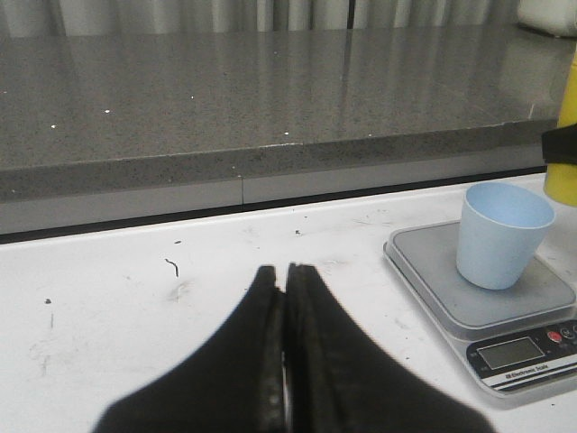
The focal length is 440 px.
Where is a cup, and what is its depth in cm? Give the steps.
Location: (506, 212)
Opposite edges: (473, 283), (518, 187)
Span in pixels = √((518 − 473)² + (283 − 187)²) = 106 px
Physical span ≈ 10.1 cm
Distance from the camera = focal length × physical span ÷ span in pixels = 440 × 10.1 ÷ 106 = 41.9 cm
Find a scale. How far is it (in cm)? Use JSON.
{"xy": [511, 336], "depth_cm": 39.5}
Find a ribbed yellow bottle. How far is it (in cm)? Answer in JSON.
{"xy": [562, 175], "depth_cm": 46.5}
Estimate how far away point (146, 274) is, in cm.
48.2
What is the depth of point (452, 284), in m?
0.427
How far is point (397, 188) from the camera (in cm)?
64.2
